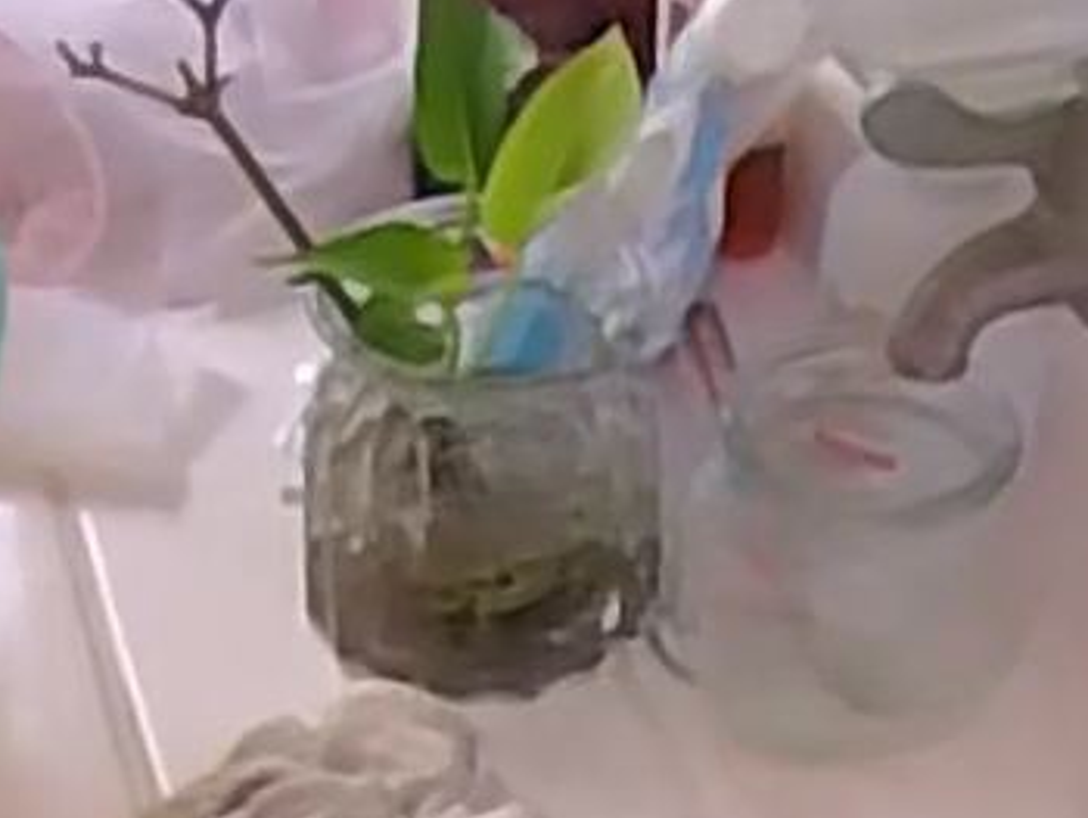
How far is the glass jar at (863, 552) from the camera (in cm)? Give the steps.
Endpoints: (840, 347), (840, 757)
Physical size ~ 10.4 cm
Apparent size = 757 - 347 = 410 px
Focal length ~ 2420 px
Distance from the camera = focal length * physical size / apparent size = 2420 * 10.4 / 410 = 61.4 cm
